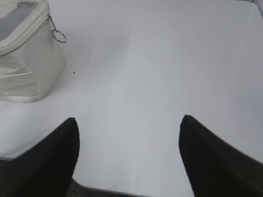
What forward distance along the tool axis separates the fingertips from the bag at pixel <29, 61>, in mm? That'd be 216 millimeters.
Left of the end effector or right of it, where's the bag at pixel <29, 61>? For the bag at pixel <29, 61>, it's left.
